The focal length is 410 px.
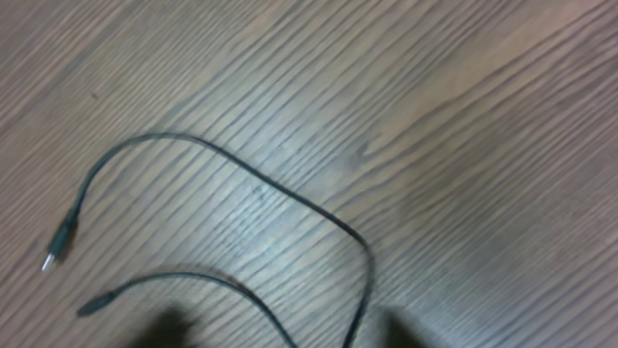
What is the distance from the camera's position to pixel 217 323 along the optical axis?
31.8 cm

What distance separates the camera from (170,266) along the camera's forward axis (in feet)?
1.045

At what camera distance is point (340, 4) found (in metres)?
0.304

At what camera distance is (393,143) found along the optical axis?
30.5 cm

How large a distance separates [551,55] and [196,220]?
0.285 metres

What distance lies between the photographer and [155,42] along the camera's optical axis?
1.030 ft

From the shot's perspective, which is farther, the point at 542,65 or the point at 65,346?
the point at 65,346

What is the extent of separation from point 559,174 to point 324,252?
0.576ft

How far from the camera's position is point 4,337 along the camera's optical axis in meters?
0.329

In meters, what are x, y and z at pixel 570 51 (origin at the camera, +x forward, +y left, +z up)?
(0.295, -0.183, 0.086)

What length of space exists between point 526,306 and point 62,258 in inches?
14.14

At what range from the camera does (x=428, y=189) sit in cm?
30.4

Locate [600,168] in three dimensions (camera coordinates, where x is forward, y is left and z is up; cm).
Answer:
(29.6, -20.4, 0.3)

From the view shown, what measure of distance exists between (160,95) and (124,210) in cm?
9.6

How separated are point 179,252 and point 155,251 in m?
0.020

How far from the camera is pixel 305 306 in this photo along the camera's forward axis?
31.3 centimetres

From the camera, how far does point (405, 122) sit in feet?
0.997

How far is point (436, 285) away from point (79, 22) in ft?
1.128

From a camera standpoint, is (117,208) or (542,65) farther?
(117,208)

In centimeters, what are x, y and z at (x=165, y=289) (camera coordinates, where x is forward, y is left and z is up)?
(31.9, 11.4, -9.1)

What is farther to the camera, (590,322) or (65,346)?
(65,346)
